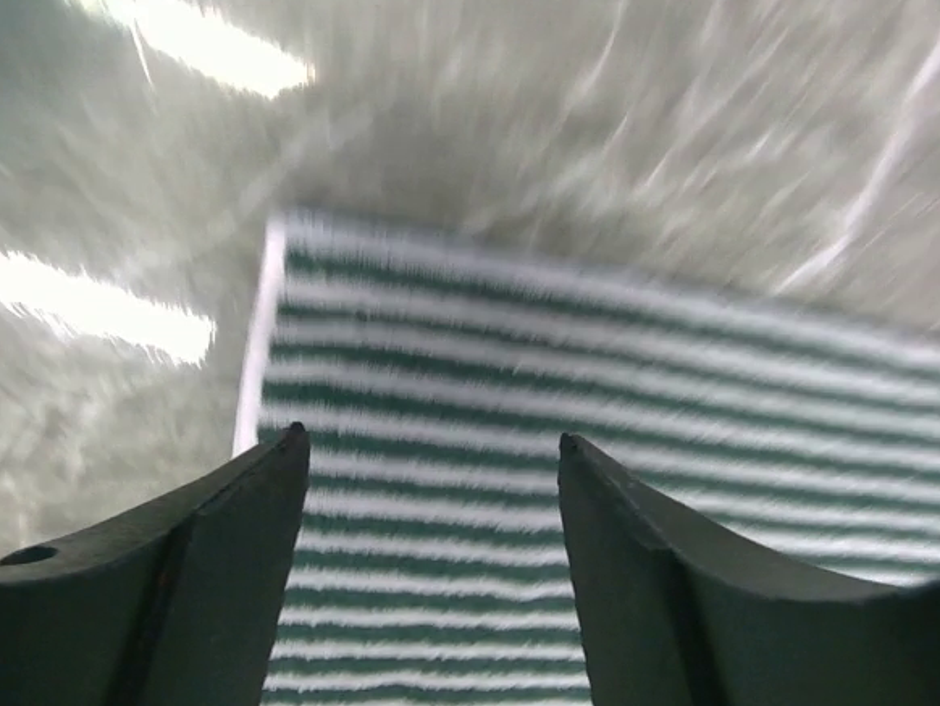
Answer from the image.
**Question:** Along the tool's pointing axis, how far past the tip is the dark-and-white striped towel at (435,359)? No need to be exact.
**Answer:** 0.06m

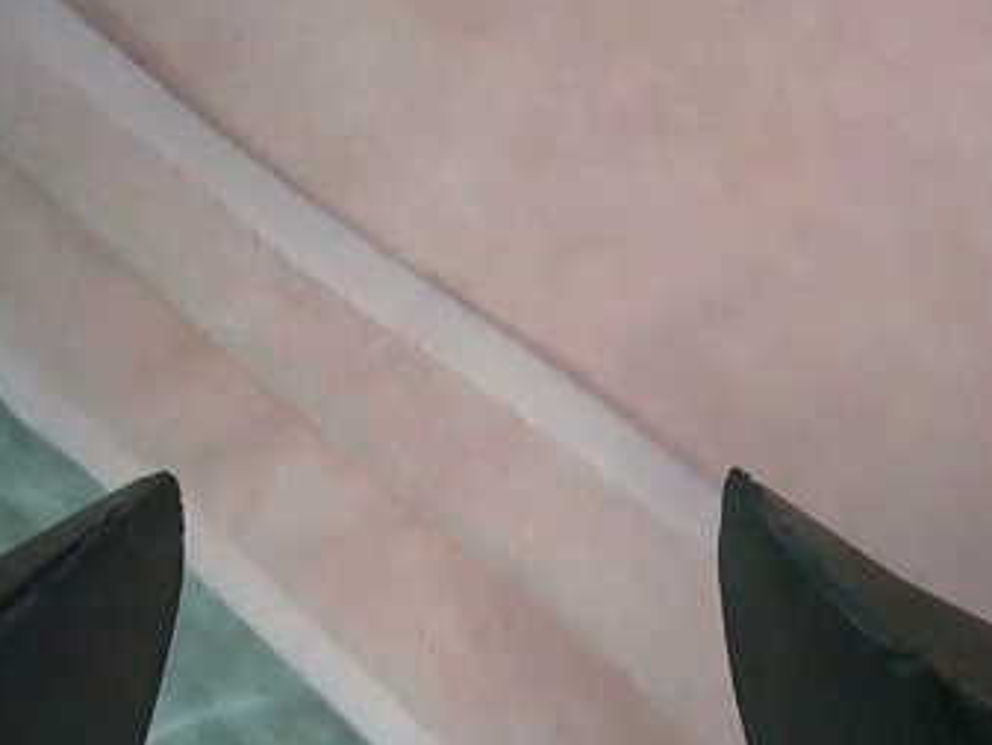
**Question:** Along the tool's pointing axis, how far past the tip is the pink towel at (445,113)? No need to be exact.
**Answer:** 0.13m

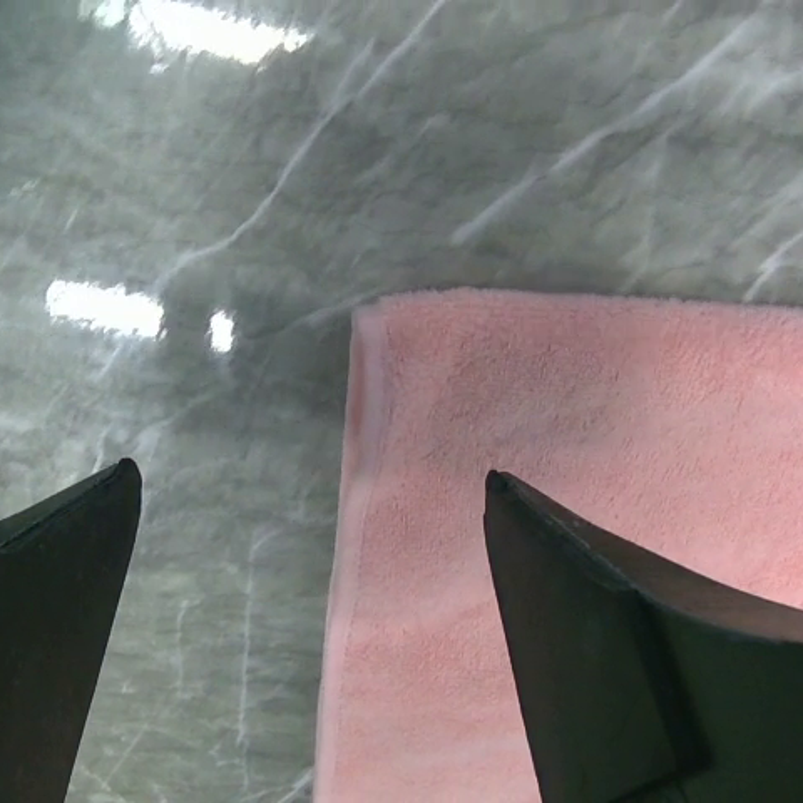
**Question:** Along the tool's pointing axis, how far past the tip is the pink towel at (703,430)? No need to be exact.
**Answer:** 0.03m

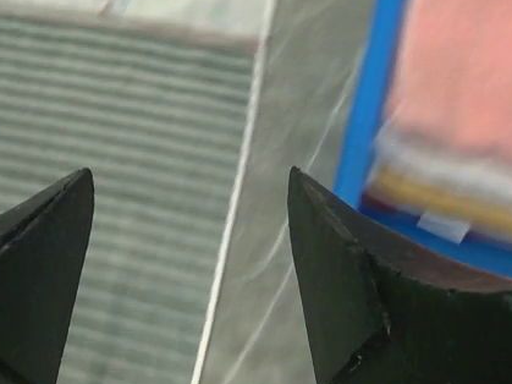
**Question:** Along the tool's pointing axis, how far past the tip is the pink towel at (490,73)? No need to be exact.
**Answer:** 0.17m

